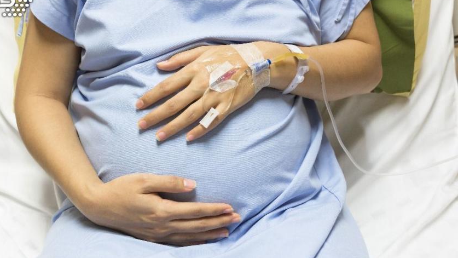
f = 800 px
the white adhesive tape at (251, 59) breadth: 2.0 centimeters
